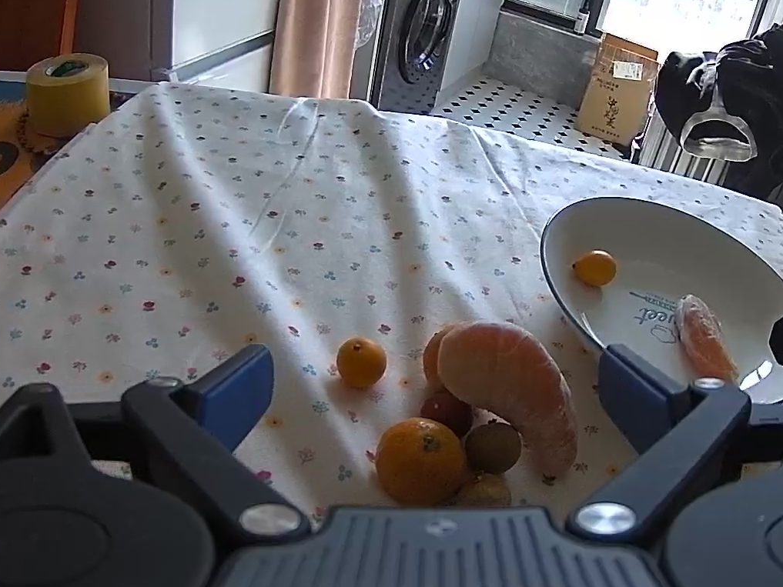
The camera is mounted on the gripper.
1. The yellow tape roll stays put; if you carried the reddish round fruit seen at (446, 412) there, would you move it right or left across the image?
left
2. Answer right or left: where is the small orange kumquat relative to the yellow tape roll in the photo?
right
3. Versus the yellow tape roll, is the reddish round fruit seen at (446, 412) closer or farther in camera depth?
closer
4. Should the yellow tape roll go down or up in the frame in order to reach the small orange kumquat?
down
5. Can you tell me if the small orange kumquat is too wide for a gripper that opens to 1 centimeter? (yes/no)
yes
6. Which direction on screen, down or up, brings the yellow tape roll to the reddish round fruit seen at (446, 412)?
down
